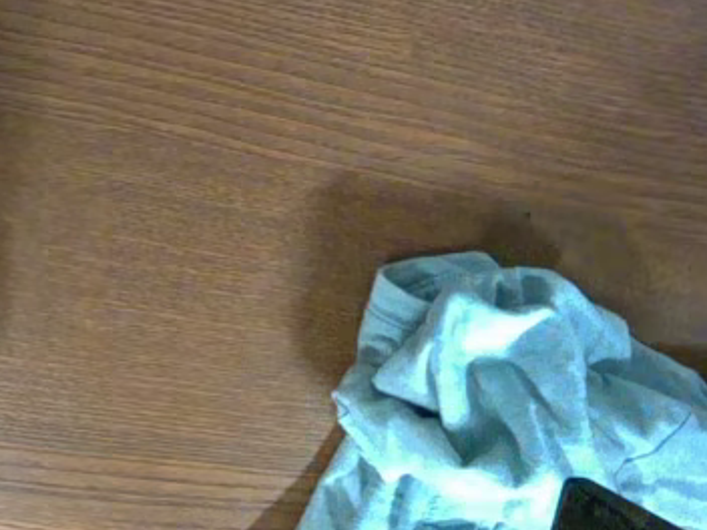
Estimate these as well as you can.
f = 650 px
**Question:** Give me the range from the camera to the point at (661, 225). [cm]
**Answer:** 32.3

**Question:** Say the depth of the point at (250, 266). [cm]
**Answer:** 28.0

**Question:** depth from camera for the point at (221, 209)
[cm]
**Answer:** 27.5

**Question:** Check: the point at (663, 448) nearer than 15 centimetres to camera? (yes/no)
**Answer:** no

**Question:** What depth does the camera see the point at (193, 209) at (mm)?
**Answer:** 272

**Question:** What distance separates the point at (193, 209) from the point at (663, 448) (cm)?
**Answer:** 21.1

